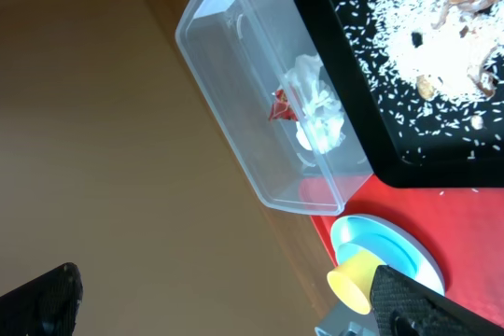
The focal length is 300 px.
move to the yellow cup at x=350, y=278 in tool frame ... Right by 7.1 inches, then down by 10.2 inches, then forward by 10.3 inches
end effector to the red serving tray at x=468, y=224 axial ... 8.6 inches
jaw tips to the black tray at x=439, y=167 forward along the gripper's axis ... 9.3 inches
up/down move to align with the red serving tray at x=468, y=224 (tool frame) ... Down by 5.3 inches
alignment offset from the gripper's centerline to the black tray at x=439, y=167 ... Right by 9.3 inches, then down by 2.7 inches
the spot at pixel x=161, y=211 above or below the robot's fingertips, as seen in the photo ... Above
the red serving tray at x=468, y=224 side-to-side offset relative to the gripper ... Right by 11.0 inches
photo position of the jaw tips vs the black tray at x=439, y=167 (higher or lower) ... Lower
